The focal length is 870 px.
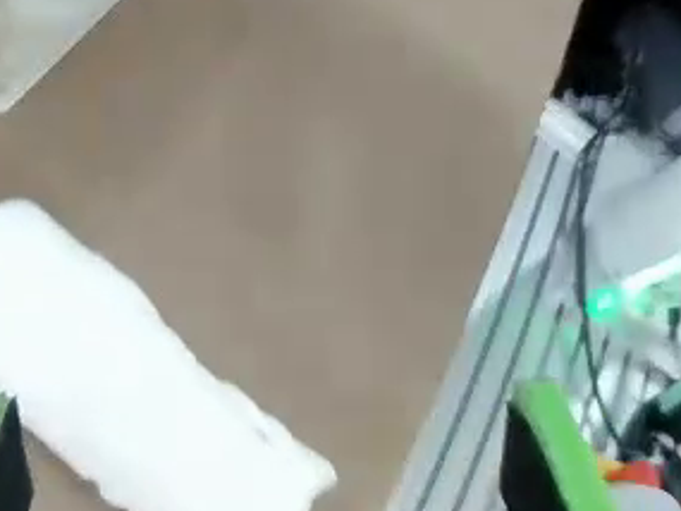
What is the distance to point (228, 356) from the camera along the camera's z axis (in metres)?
0.475

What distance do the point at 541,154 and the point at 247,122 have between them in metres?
0.429

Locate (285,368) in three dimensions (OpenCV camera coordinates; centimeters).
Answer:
(-3.0, 6.4, 48.8)

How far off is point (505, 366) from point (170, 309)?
376mm

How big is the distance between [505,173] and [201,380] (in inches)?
12.93

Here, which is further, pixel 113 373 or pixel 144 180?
pixel 144 180

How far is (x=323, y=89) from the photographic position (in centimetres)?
58.7

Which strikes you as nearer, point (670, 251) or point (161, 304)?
point (161, 304)

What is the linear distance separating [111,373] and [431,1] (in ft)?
1.446

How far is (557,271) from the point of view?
0.830 metres

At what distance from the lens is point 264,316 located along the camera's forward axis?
0.495 metres

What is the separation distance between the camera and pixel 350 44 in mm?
618

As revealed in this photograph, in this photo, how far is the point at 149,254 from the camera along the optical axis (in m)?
0.478

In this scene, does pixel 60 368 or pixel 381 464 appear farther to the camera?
pixel 381 464

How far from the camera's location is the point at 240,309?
491 millimetres

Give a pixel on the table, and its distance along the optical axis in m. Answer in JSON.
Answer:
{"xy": [302, 84], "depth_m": 0.580}

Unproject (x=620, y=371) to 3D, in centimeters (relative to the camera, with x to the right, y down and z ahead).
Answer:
(27.0, 11.4, 80.7)

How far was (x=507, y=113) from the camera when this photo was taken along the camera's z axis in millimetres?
664
